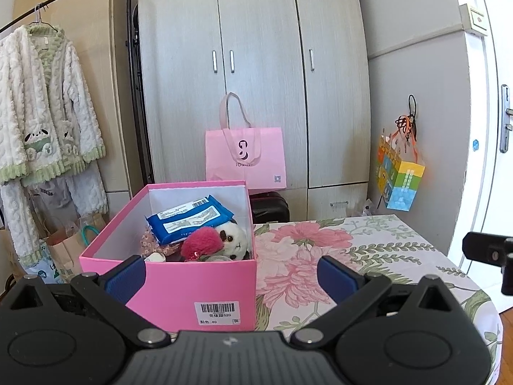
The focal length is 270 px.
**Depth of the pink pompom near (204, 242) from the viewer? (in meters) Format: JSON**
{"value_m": 0.370}

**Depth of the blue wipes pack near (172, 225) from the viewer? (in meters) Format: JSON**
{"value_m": 0.411}

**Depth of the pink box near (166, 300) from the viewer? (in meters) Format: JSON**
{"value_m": 0.280}

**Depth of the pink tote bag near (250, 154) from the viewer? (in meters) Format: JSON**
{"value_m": 1.056}

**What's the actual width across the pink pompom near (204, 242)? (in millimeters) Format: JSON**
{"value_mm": 39}

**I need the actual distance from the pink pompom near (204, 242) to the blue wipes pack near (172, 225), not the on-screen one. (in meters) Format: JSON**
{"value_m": 0.070}

